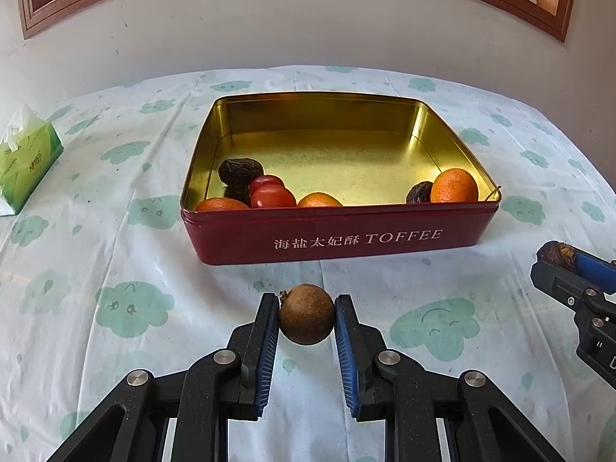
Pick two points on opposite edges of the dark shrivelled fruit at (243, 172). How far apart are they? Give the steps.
Actual size ~ 3.8 cm
Edge pixels: (218, 172), (263, 172)
Apparent size = 263 - 218 = 45 px
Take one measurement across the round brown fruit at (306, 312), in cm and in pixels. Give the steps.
Actual size ~ 2.5 cm
Edge pixels: (306, 283), (306, 344)
Apparent size = 344 - 283 = 61 px
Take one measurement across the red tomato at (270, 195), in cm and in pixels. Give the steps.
Actual size ~ 2.9 cm
Edge pixels: (252, 196), (293, 195)
Apparent size = sqrt((293 - 252)**2 + (196 - 195)**2) = 41 px
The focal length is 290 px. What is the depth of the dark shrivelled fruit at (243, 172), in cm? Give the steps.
Distance = focal length * actual size / apparent size = 290 * 3.8 / 45 = 24.5 cm
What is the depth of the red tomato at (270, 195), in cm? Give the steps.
Distance = focal length * actual size / apparent size = 290 * 2.9 / 41 = 20.5 cm
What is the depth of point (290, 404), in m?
0.138
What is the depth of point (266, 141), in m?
0.303
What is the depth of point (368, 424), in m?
0.130
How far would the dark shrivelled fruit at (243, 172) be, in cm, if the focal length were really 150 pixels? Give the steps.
Distance = focal length * actual size / apparent size = 150 * 3.8 / 45 = 12.7 cm
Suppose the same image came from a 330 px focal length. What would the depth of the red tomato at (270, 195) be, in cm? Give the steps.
Distance = focal length * actual size / apparent size = 330 * 2.9 / 41 = 23.3 cm
